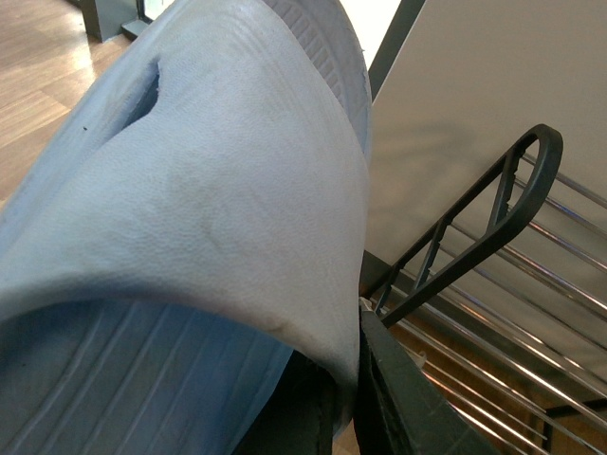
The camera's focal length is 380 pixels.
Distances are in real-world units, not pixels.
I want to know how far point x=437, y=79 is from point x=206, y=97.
18.6 inches
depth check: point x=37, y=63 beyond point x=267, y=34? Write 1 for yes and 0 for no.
1
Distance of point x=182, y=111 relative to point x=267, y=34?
1.3 inches
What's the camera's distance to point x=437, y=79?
18.5 inches
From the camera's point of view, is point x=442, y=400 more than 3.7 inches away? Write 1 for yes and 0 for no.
0
